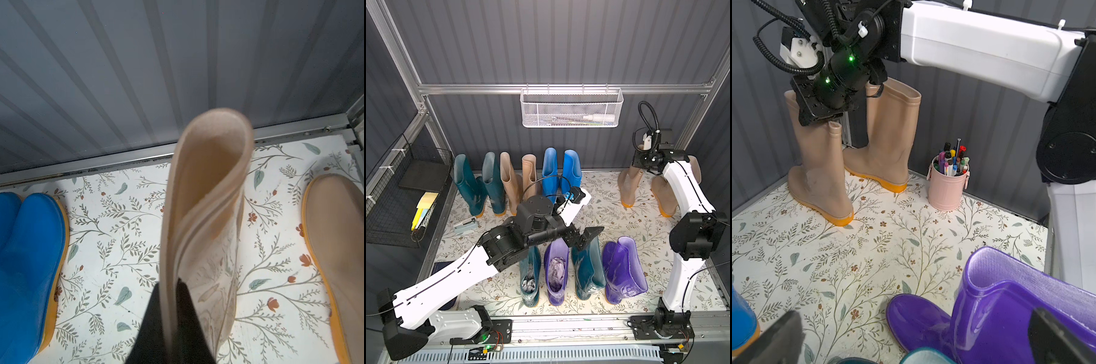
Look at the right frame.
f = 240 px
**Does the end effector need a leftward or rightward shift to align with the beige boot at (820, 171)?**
Left.

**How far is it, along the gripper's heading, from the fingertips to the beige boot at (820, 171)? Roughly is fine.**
Around 38cm.

